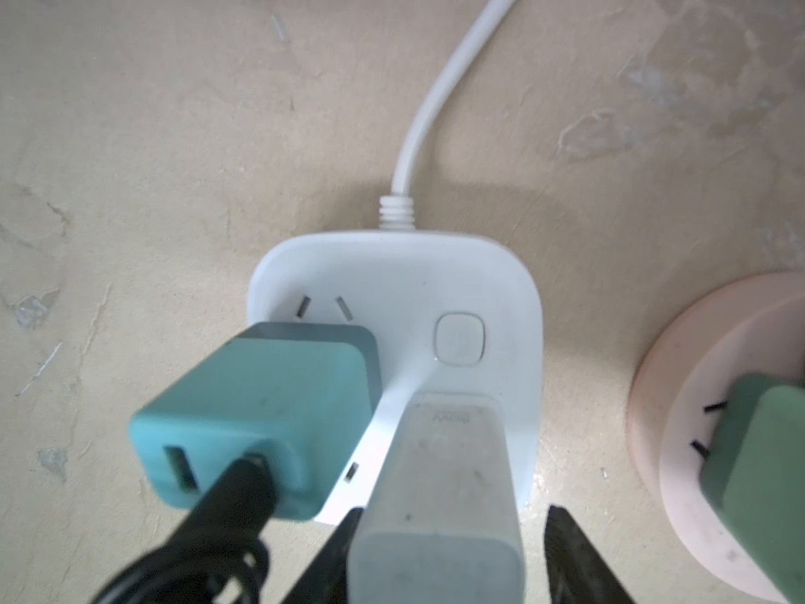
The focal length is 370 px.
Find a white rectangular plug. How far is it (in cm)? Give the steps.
Pixel: (434, 574)
Edges: (358, 525), (519, 525)
Span in the image = 519 − 358 = 161 px
Actual span ≈ 2.8 cm
Depth = focal length × actual span / span in the image = 370 × 2.8 / 161 = 6.4 cm
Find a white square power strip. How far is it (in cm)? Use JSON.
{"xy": [393, 273], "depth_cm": 11.4}
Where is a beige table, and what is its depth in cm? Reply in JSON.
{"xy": [108, 170], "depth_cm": 14.7}
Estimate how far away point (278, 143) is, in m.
0.138
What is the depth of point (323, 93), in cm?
13.3
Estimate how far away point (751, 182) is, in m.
0.125
